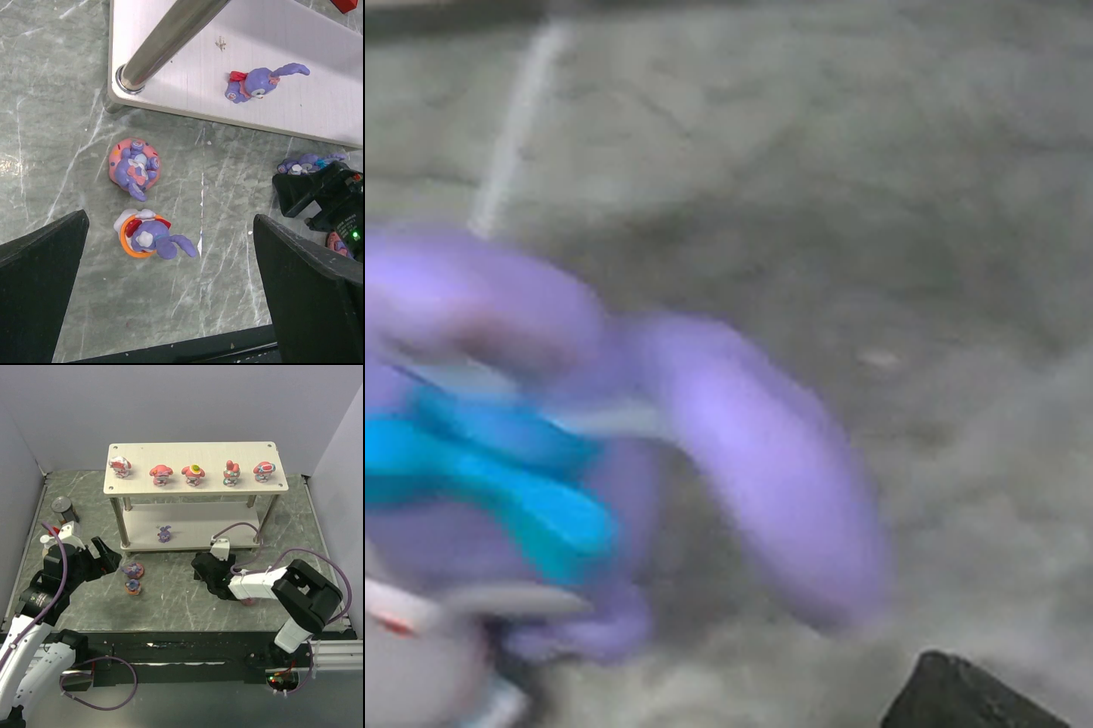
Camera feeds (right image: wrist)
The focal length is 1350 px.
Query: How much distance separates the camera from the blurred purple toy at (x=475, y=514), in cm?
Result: 9.8
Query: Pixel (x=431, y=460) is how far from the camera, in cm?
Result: 9.1
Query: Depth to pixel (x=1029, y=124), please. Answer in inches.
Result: 6.4
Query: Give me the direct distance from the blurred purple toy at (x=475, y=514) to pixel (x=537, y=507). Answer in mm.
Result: 9
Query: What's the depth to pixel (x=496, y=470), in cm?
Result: 9.2
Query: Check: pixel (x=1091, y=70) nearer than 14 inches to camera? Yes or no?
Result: yes
